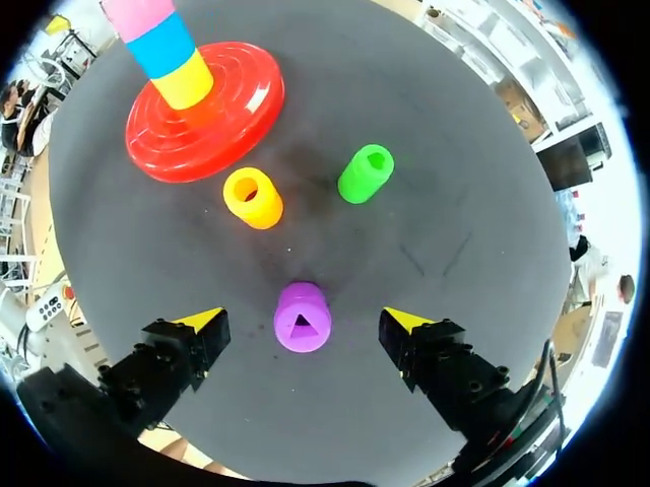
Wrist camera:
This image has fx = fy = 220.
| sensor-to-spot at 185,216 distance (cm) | 15.9 |
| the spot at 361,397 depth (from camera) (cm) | 15.7 |
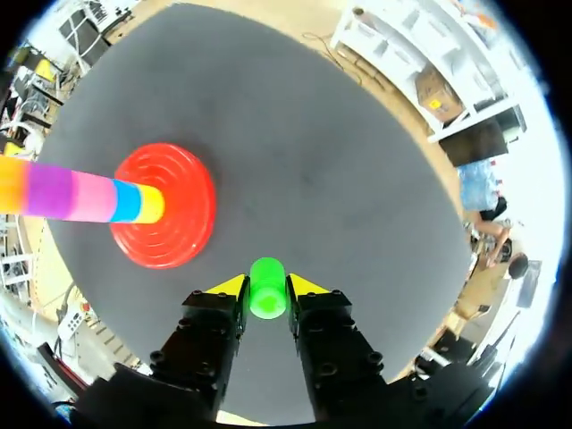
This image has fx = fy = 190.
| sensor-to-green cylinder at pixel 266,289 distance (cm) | 10.1 |
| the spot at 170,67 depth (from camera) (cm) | 23.0 |
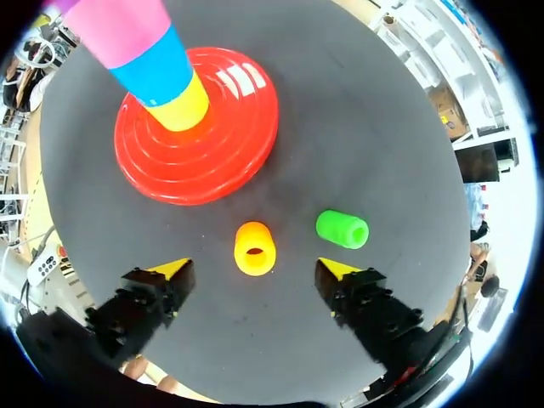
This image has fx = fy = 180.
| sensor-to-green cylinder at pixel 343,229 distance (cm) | 12.2 |
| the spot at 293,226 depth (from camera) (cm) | 16.7 |
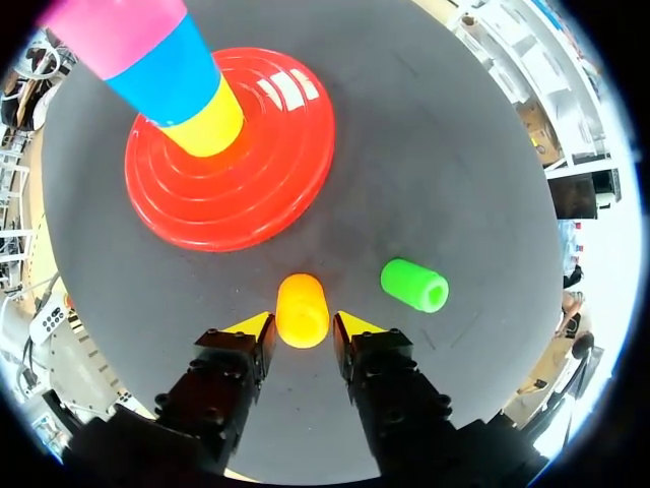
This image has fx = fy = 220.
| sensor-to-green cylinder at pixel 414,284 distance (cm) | 11.4 |
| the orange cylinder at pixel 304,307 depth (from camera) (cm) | 10.1 |
